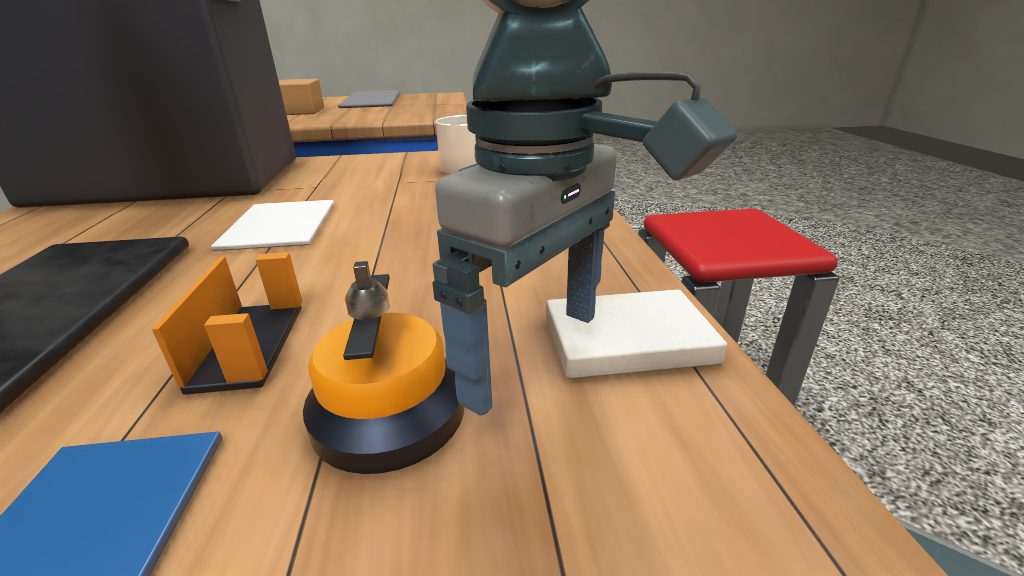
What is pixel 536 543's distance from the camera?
10.22 inches

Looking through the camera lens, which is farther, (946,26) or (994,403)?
(946,26)

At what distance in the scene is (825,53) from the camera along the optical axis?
447.0 centimetres

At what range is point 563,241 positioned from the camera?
0.874 feet

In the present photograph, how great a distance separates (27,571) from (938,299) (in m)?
2.573

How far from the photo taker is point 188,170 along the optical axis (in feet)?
2.490

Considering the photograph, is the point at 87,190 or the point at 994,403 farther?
the point at 994,403

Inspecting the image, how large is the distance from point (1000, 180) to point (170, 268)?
4615 mm

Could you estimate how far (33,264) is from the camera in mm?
538

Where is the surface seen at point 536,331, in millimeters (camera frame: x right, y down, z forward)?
(22, 39, 436)

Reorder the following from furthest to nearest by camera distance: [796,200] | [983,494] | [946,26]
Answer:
[946,26] > [796,200] > [983,494]

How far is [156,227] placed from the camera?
26.75 inches

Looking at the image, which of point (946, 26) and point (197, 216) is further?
point (946, 26)

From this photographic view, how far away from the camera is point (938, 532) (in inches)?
41.83

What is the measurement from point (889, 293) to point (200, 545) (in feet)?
7.946

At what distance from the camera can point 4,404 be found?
0.353 metres

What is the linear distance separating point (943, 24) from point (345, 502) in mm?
6029

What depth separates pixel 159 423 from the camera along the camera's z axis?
343 millimetres

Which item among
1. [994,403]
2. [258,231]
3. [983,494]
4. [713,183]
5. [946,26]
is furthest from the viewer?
[946,26]

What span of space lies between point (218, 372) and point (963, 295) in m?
2.584

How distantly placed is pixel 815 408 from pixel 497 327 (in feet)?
4.439

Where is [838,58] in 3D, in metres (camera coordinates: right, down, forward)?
(3.063, -2.153, 4.507)

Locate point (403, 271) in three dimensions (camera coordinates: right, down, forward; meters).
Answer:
(-0.123, -0.019, 0.546)
